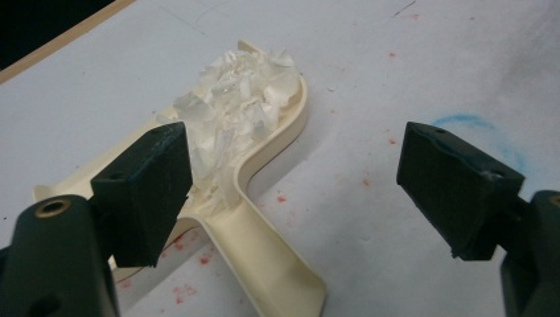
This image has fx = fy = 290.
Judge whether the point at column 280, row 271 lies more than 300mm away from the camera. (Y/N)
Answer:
N
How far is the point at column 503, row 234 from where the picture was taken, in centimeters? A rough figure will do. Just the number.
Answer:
7
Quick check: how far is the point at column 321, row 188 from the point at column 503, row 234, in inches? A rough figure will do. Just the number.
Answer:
4
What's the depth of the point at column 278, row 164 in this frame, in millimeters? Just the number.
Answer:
169
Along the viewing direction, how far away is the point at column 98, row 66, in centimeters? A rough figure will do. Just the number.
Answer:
29
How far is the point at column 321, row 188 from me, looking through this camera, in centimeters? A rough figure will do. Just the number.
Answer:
15
